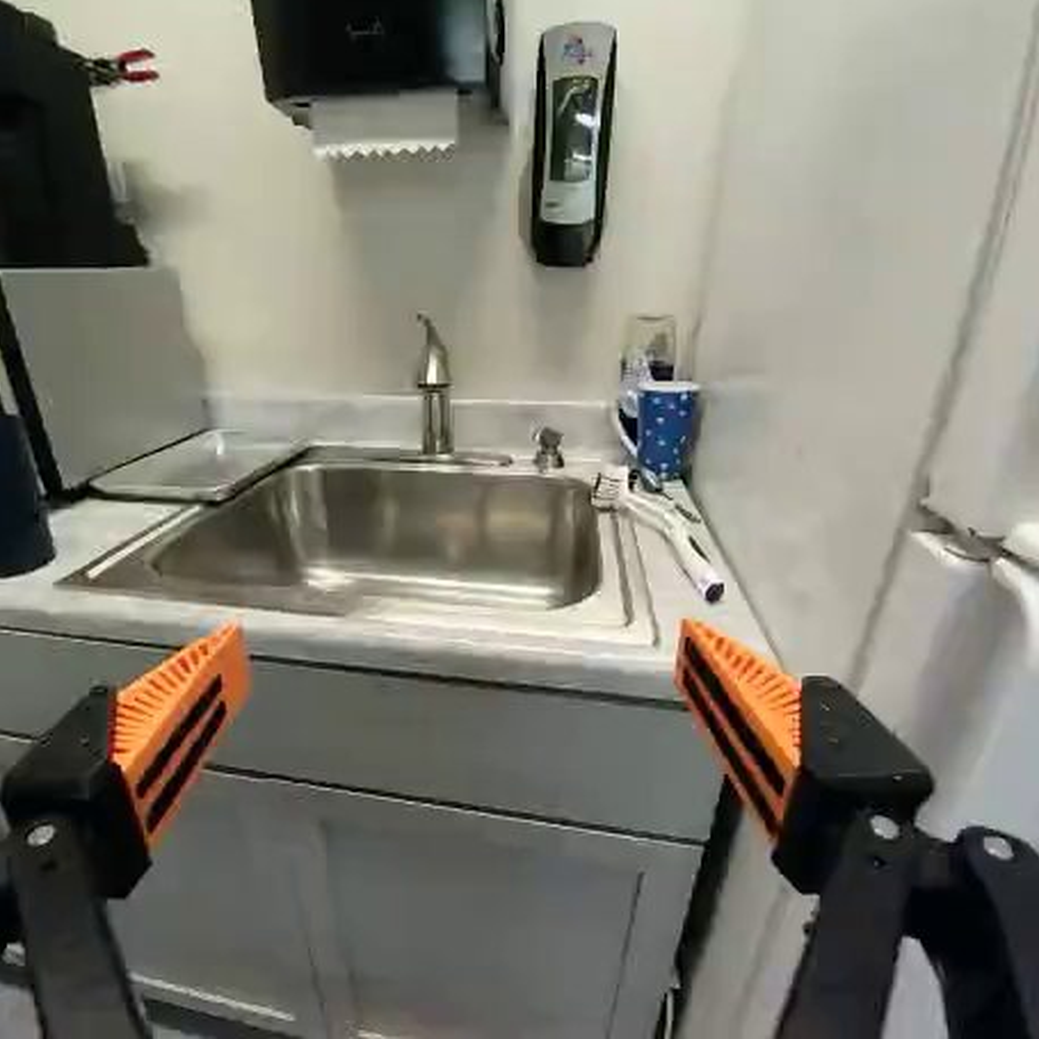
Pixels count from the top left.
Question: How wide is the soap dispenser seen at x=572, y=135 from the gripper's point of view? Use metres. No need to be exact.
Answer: 0.10 m.

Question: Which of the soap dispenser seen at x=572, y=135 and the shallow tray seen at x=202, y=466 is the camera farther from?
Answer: The shallow tray.

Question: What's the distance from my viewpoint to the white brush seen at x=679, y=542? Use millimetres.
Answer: 606 mm.

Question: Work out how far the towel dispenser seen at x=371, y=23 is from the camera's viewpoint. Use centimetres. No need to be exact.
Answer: 64 cm.

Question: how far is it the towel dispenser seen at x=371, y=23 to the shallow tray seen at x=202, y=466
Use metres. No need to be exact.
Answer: 0.69 m.

